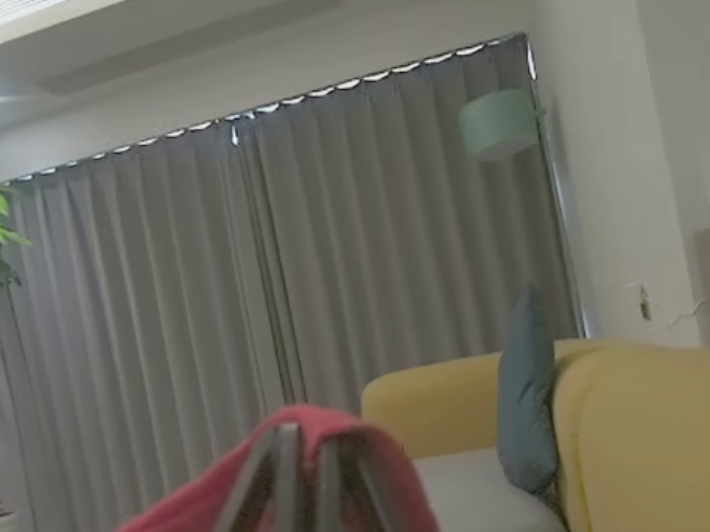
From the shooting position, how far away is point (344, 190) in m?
3.89

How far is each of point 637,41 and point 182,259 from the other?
266.9 centimetres

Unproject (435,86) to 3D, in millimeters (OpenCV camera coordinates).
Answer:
(373, -841, 3864)

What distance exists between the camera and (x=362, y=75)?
3890mm

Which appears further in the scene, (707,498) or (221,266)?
(221,266)

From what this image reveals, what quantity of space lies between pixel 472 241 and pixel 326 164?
81.8 centimetres

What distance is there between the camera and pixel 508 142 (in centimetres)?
326.4

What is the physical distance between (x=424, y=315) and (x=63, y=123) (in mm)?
2162

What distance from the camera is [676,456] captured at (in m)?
0.73

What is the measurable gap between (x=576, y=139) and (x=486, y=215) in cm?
88.2

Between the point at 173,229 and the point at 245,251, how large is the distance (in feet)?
1.34

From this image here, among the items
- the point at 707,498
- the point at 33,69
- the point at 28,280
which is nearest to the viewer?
the point at 707,498

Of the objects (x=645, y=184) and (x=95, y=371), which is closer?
(x=645, y=184)

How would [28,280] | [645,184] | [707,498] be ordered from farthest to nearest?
[28,280] > [645,184] > [707,498]

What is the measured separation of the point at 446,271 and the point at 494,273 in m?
0.23

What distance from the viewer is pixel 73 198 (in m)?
4.12

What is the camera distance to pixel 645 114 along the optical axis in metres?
1.89

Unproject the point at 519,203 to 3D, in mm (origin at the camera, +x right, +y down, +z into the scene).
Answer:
(764, -283, 3750)

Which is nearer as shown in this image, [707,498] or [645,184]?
[707,498]

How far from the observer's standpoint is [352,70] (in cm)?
390.0

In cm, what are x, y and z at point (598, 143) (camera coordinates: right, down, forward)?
(74.8, -36.7, 250.7)

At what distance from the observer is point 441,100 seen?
385.2cm

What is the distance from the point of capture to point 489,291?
3.74m
